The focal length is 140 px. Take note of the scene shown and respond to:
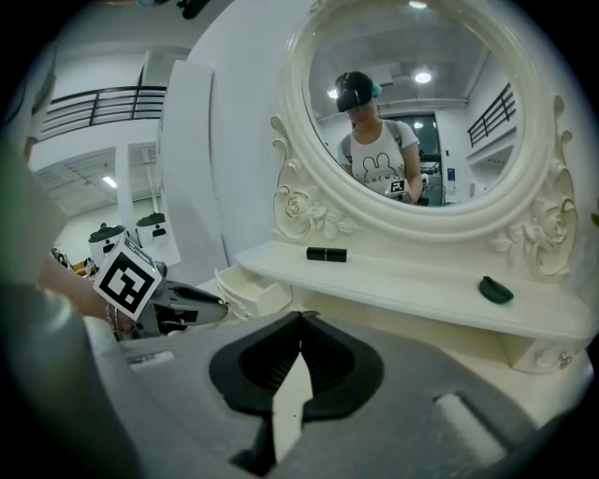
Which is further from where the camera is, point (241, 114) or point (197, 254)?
point (197, 254)

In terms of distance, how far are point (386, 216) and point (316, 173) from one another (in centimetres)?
14.8

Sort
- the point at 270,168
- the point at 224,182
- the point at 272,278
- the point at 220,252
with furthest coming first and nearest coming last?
1. the point at 220,252
2. the point at 224,182
3. the point at 270,168
4. the point at 272,278

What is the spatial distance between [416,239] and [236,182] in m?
0.608

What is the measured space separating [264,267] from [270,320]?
168 mm

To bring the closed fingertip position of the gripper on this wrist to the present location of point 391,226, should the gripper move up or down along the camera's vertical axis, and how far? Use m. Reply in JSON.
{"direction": "up", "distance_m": 0.073}

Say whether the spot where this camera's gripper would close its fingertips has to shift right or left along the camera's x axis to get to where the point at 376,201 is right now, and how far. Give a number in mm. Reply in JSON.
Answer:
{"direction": "right", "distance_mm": 128}

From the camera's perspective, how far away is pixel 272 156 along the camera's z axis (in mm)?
373

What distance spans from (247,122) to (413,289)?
630mm

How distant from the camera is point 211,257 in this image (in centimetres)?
70.6

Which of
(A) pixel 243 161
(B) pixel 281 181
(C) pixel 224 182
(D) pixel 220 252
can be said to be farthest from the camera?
(D) pixel 220 252

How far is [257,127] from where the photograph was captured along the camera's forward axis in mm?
374

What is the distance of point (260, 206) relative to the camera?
0.468m

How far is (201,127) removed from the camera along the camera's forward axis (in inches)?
20.99

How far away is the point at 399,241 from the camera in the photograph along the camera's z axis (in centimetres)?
21.0

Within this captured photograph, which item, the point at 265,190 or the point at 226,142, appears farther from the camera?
the point at 226,142

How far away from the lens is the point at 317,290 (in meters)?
0.186

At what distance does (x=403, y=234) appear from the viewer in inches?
7.59

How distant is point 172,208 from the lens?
51.5 cm

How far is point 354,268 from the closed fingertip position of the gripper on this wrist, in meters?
0.146

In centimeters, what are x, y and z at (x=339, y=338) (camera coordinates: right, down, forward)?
(2.1, 5.3, 6.6)

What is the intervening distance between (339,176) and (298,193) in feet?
0.322

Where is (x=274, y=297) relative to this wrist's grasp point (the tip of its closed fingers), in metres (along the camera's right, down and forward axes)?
(-0.040, 0.051, 0.132)

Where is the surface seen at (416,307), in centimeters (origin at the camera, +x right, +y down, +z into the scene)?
(12.7, 7.5, 12.1)

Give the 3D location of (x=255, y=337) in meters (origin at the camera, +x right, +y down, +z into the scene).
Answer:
(-0.025, 0.052, 0.065)

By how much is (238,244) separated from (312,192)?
50.4cm
